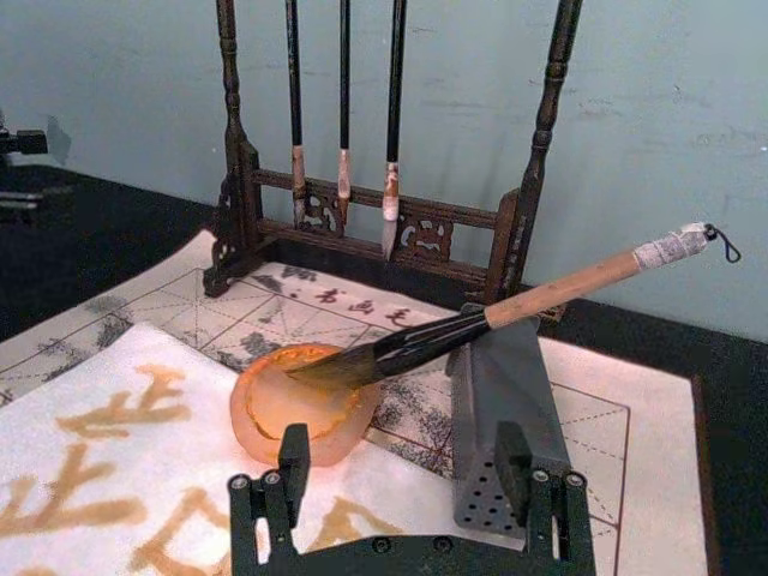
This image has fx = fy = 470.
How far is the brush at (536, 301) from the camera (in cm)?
26.0
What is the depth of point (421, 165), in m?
0.474
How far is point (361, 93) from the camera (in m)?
0.469
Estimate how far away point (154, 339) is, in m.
0.363
